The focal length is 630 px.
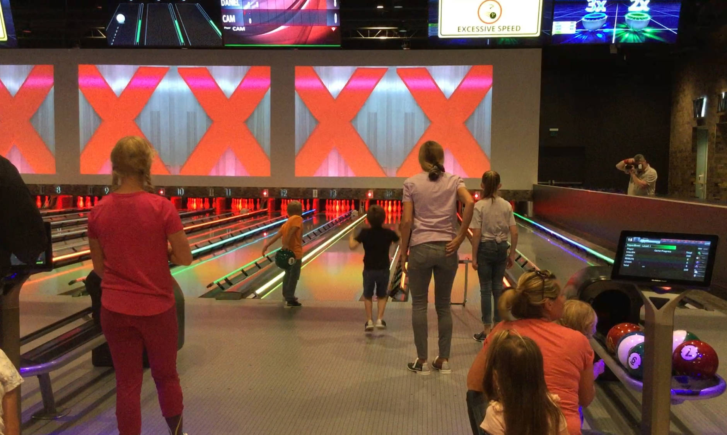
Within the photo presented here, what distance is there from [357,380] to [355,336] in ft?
2.74

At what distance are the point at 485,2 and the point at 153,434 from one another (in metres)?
6.48

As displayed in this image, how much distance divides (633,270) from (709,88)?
11625 millimetres

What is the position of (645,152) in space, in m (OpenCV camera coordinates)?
(6.38, -1.48, 14.23)

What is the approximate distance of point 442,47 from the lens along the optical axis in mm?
13109

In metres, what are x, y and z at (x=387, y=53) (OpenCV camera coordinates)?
(0.51, -3.43, 13.21)

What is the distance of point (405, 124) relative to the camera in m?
13.2

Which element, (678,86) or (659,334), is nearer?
(659,334)

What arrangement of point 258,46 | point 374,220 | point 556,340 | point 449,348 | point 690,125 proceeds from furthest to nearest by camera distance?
point 690,125, point 258,46, point 374,220, point 449,348, point 556,340

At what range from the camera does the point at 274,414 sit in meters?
2.71

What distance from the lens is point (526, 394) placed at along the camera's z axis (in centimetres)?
146

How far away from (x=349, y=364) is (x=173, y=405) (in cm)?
142

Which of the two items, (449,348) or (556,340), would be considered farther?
(449,348)

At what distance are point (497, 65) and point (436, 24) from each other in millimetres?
5400

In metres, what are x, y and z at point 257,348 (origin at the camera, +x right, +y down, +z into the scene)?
(-0.62, 0.77, 3.69)

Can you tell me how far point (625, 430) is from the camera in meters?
2.57

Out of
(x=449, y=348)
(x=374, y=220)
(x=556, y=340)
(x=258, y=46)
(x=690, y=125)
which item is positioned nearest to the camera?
(x=556, y=340)

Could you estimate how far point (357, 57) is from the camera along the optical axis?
43.5 feet

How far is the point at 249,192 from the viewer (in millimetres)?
13484

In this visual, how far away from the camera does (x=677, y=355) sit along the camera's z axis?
2.40 m

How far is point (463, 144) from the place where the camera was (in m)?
13.0

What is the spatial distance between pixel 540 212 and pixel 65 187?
393 inches

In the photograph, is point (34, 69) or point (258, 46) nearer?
point (258, 46)
